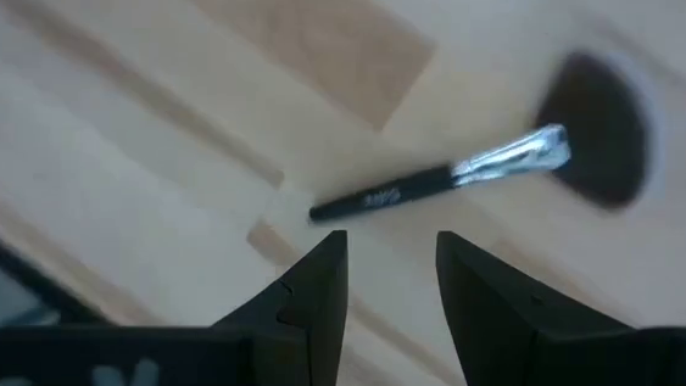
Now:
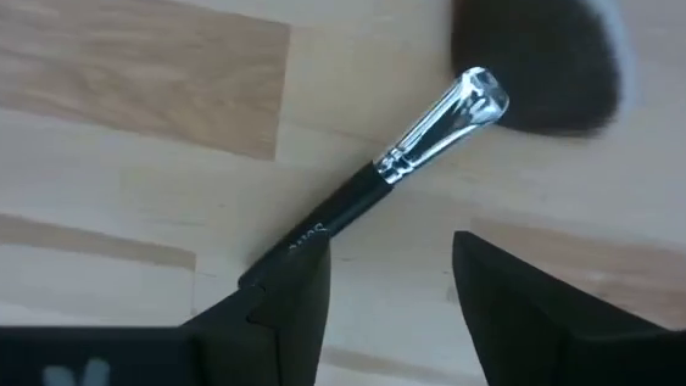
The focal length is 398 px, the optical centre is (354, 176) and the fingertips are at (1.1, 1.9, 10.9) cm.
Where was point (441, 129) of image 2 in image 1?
[511, 159]
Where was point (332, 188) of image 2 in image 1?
[410, 171]
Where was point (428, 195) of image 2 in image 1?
[472, 204]
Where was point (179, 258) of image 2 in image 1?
[270, 173]
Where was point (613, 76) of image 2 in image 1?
[641, 174]
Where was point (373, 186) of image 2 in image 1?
[440, 182]
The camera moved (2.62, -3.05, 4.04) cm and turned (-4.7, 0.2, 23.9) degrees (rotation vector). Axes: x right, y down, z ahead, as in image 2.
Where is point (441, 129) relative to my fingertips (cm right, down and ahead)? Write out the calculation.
Match in image 1: (511, 159)
Lens distortion: small
With the camera's turn undone = (511, 159) rotated by (4.7, -0.2, -23.9) degrees = (484, 64)
Parallax in y = 64 - 129 = -65 px
Pixels from centre = 64 - 176 = -112 px
Depth = (focal length * move down - pixels from centre * move ahead) / parallax = (398 * (-3.05) - (-112) * 4.04) / (-65) = (-1213.9 - (-452.48)) / (-65) = -761.42 / (-65) = 11.7 cm
Right of the camera = (x - centre x) * depth / focal length = (441 - 354) * 11.7 / 398 = 2.6 cm
Down from the camera = (y - centre y) * depth / focal length = (129 - 176) * 11.7 / 398 = -1.4 cm
Offset = (right, down, depth) - fingertips = (2.6, -1.4, 11.7) - (1.1, 1.9, 10.9) = (1.5, -3.3, 0.8) cm
If I closed now, would that point be between the fingertips? no
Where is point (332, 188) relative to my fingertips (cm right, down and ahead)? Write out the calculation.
Match in image 1: (410, 171)
Lens distortion: small
With the camera's turn undone = (410, 171) rotated by (4.7, -0.2, -23.9) degrees = (395, 117)
Parallax in y = 117 - 188 = -71 px
Pixels from centre = 117 - 176 = -59 px
Depth = (focal length * move down - pixels from centre * move ahead) / parallax = (398 * (-3.05) - (-59) * 4.04) / (-71) = (-1213.9 - (-238.36)) / (-71) = -975.54 / (-71) = 13.7 cm
Right of the camera = (x - centre x) * depth / focal length = (332 - 354) * 13.7 / 398 = -0.8 cm
Down from the camera = (y - centre y) * depth / focal length = (188 - 176) * 13.7 / 398 = 0.4 cm
Offset = (right, down, depth) - fingertips = (-0.8, 0.4, 13.7) - (1.1, 1.9, 10.9) = (-1.9, -1.5, 2.8) cm
If I closed now, would that point be between the fingertips? no
